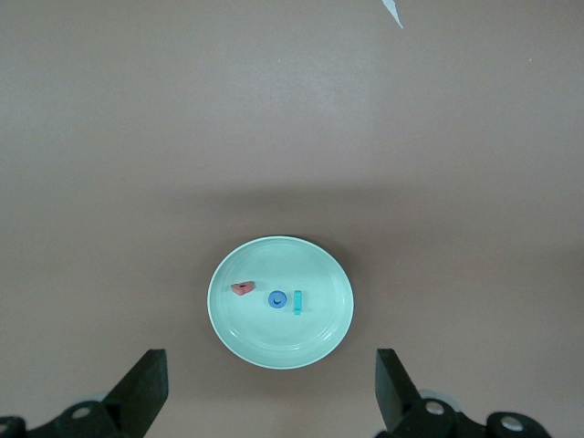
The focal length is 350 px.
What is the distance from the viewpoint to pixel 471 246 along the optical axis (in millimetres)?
480

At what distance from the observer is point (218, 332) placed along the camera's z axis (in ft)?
1.599

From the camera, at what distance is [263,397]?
21.36 inches

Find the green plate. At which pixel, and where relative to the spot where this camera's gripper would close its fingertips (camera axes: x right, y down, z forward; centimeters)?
(227, 319), offset (-8.4, 7.4, 33.4)

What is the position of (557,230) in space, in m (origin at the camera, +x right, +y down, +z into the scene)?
(0.354, 0.010, 0.471)

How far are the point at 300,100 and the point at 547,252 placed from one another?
0.390 m

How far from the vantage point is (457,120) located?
442 mm

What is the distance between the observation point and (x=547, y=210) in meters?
0.465

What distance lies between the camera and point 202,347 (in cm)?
52.3

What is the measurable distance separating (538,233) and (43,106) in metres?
0.669

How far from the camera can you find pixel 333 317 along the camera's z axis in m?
0.497

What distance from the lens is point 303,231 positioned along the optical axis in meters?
0.480

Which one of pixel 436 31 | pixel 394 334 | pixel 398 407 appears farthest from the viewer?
pixel 394 334

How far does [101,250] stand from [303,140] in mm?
318

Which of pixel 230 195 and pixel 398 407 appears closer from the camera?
pixel 398 407

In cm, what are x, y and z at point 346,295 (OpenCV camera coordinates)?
(7.0, 9.8, 48.2)

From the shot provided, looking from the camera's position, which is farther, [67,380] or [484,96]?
[67,380]

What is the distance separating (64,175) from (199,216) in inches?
7.33
